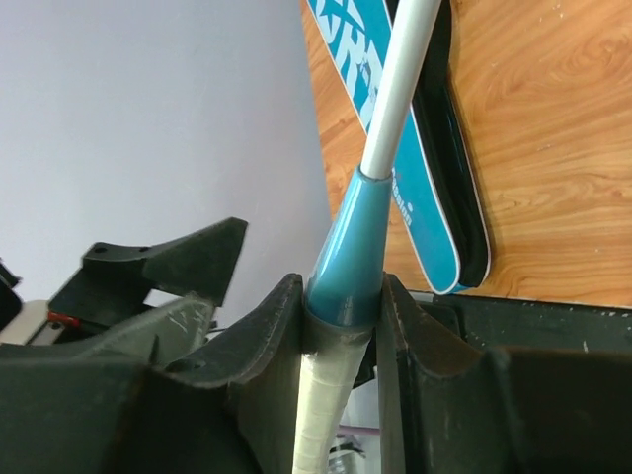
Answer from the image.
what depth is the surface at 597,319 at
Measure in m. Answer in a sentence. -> The camera is 0.280 m from the surface at 597,319.
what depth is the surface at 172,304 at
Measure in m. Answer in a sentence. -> The camera is 0.209 m from the surface at 172,304.
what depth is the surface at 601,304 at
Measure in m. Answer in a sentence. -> The camera is 0.277 m from the surface at 601,304.
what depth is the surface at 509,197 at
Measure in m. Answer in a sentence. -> The camera is 0.347 m from the surface at 509,197.
